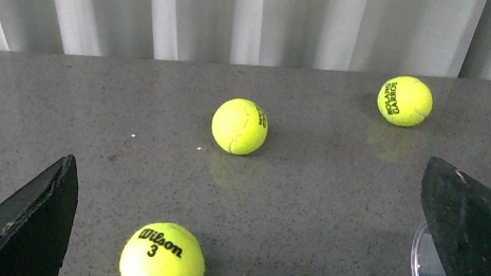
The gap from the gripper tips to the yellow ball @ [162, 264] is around 255 millimetres.
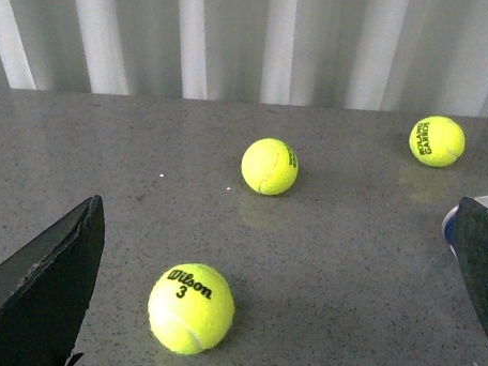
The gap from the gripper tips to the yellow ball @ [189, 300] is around 255 millimetres.
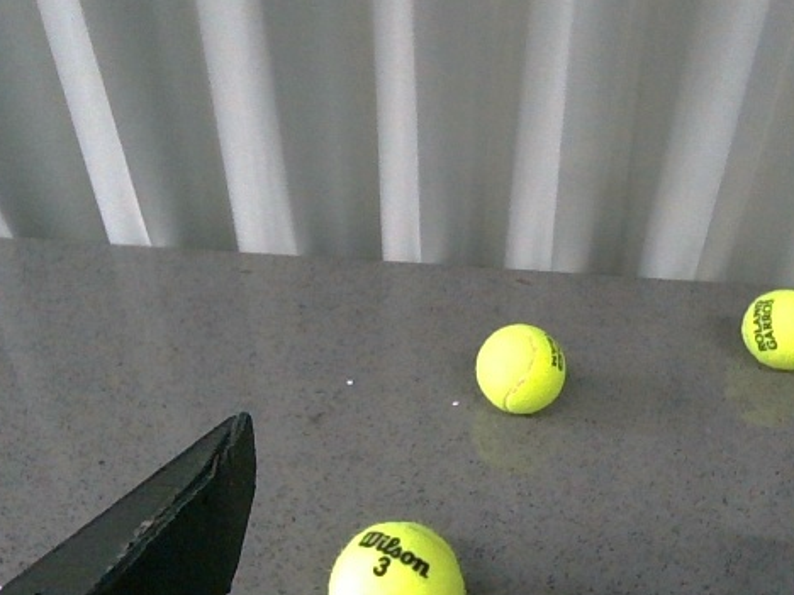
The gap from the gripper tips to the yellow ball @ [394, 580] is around 256 millimetres.
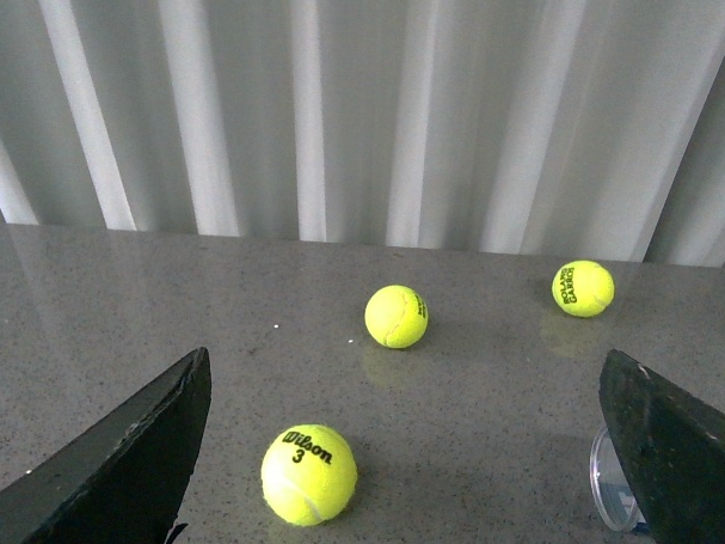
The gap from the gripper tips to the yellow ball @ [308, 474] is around 256 millimetres.
